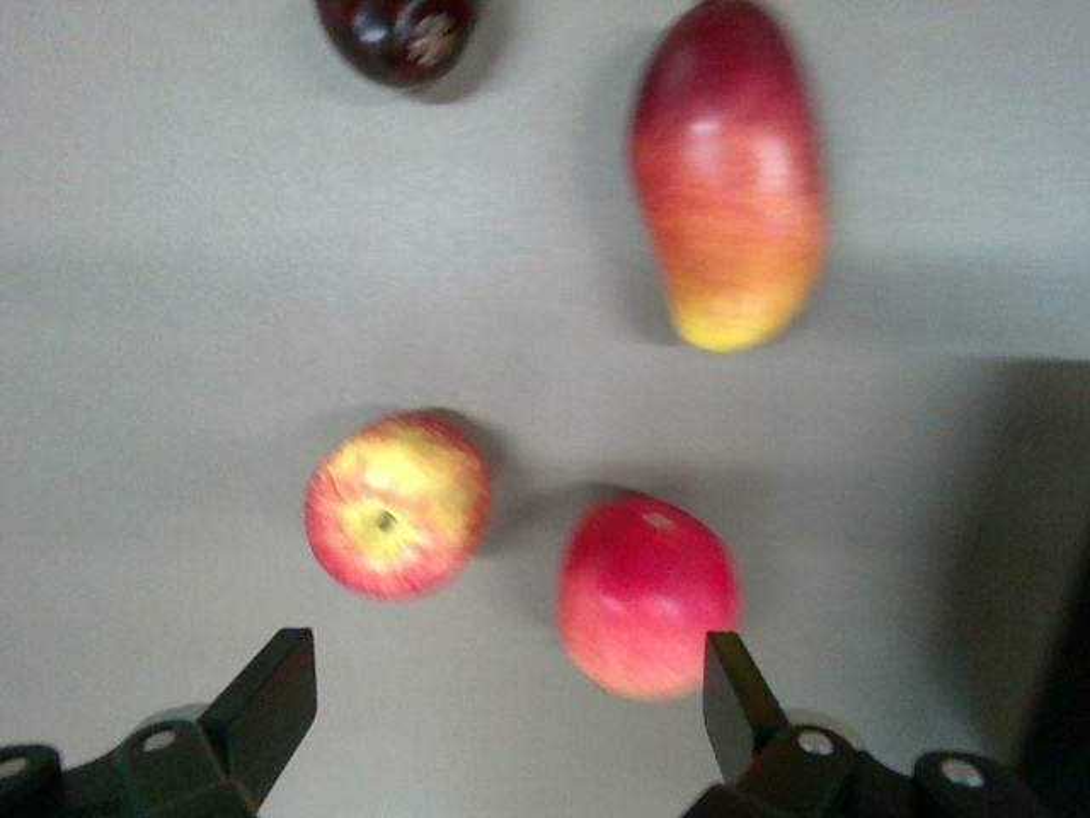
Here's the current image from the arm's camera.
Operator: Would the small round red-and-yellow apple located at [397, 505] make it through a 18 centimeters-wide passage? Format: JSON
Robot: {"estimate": true}
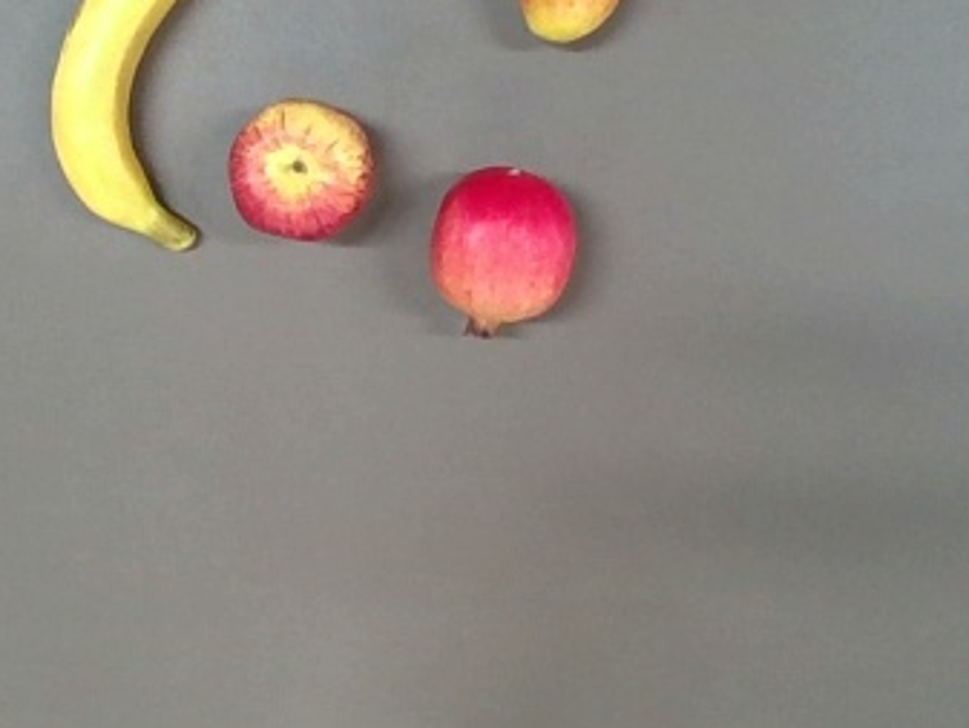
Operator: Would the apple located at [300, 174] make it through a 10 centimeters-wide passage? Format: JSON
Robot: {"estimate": true}
